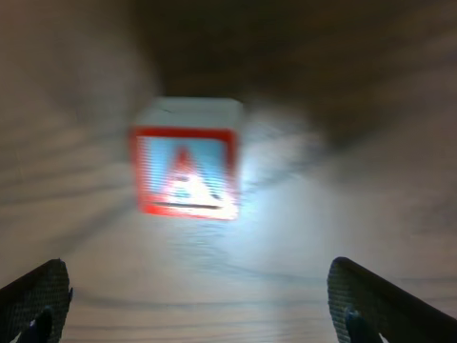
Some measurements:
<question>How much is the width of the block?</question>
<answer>around 30 mm</answer>
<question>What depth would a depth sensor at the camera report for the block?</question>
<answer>around 85 mm</answer>
